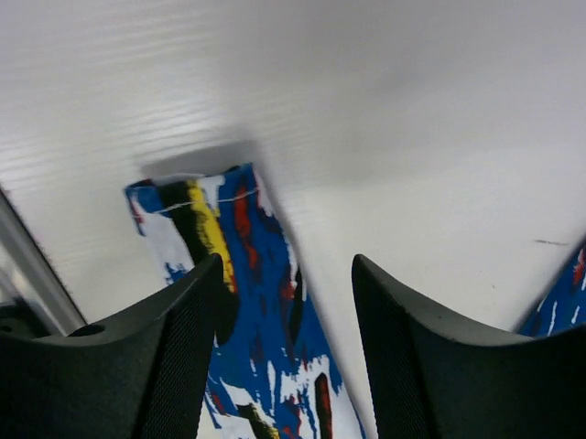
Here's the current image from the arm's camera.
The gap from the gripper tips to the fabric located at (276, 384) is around 14.8 cm.
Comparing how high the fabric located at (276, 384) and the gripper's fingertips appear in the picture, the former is lower.
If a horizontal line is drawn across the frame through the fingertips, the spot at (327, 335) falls below it.
